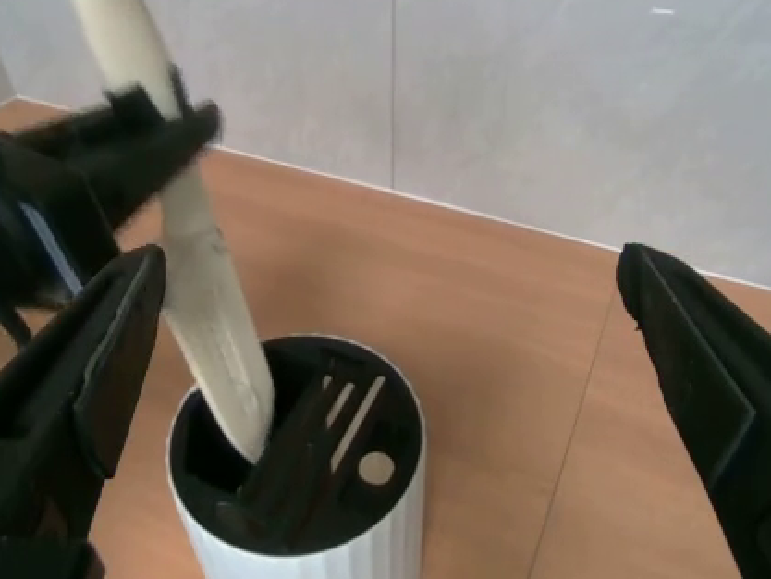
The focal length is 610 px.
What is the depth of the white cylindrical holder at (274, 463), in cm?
34.2
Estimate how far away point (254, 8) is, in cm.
78.0
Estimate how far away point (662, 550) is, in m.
0.490
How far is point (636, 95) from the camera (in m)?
0.618
